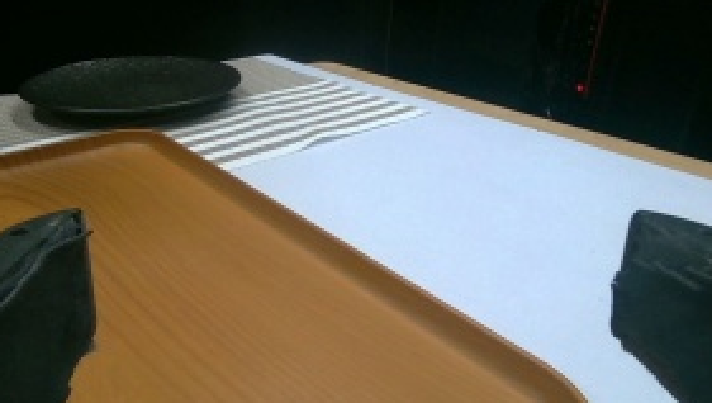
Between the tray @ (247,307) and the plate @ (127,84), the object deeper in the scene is the plate.
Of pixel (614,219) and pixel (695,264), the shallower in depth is pixel (695,264).
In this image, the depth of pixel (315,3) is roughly one hundred three centimetres.
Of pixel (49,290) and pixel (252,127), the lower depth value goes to pixel (49,290).
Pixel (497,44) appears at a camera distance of one hundred forty-nine centimetres.
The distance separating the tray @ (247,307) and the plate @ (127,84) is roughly thirty-nine centimetres.
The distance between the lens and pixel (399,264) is twenty-nine centimetres.
